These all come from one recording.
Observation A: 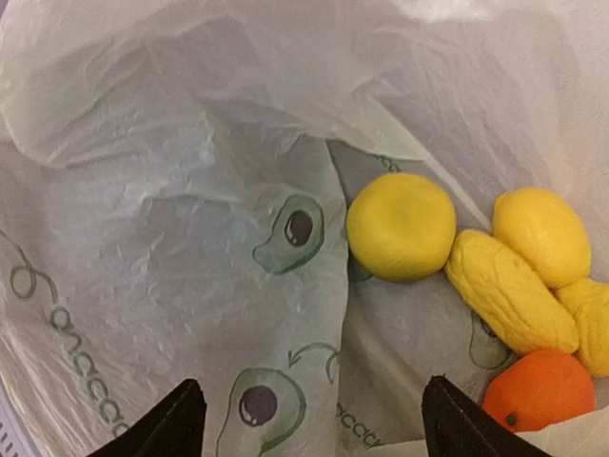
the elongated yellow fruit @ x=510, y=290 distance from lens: 7 inches
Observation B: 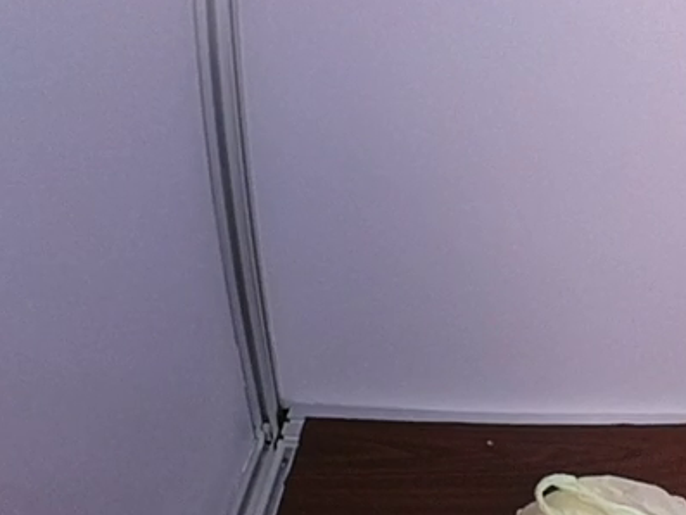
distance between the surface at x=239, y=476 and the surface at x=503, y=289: 13 inches
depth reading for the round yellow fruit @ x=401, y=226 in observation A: 7 inches
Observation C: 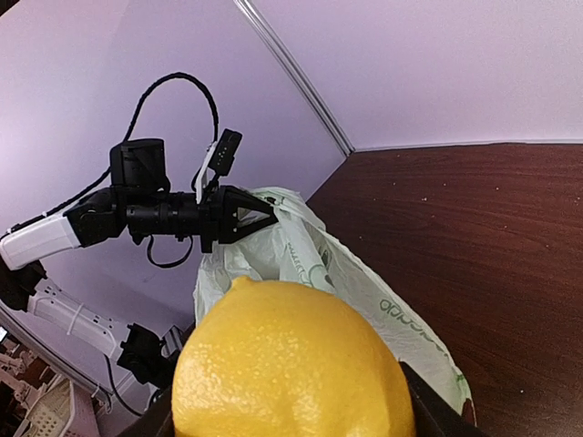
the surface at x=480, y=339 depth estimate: 11 inches
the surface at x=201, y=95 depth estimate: 28 inches
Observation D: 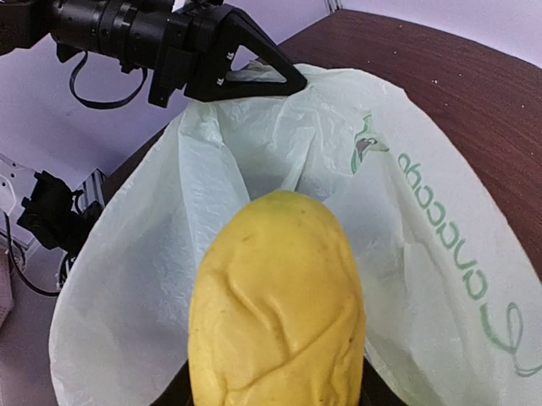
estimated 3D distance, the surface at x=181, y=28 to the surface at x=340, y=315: 6 inches
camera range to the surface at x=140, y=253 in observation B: 16 inches
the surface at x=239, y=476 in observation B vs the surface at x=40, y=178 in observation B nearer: The surface at x=40, y=178 in observation B
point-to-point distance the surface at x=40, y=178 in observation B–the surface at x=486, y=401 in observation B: 20 inches
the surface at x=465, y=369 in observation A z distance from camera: 7 inches
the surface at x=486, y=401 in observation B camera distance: 24 inches
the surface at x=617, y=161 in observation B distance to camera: 20 inches
